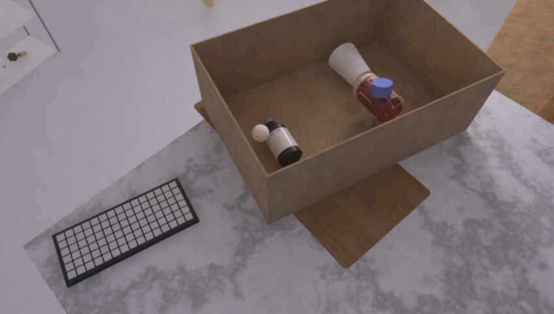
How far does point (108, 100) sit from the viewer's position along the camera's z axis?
2308mm

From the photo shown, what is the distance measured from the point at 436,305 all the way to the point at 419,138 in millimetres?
375

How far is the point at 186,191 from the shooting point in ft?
3.17

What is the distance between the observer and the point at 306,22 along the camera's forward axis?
104.6 cm

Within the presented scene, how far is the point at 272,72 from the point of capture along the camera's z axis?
3.730 ft

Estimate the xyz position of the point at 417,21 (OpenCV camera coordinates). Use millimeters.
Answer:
(379, -365, 1078)

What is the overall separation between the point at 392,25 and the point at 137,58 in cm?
180.7

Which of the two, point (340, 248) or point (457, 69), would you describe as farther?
point (457, 69)

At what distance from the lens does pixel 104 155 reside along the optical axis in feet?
6.90

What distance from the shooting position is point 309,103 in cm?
111.8

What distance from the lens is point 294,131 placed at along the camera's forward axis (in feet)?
3.49

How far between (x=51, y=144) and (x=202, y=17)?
4.168ft

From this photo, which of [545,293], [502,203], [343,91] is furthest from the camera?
[343,91]

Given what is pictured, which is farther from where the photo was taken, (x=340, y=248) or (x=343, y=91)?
(x=343, y=91)

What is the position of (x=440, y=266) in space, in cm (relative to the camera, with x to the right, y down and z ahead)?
(35.9, 24.0, 87.3)

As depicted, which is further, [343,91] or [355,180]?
[343,91]

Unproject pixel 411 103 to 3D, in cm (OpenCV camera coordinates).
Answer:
(37.8, -15.0, 112.1)

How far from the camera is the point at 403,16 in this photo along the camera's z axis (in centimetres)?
111.9

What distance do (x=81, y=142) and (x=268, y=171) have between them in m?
1.55

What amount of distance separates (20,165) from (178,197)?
157.3 cm

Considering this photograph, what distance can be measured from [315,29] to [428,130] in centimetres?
40.6

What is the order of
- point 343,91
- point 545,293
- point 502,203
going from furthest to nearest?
point 343,91 > point 502,203 > point 545,293

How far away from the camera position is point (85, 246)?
87.7 cm
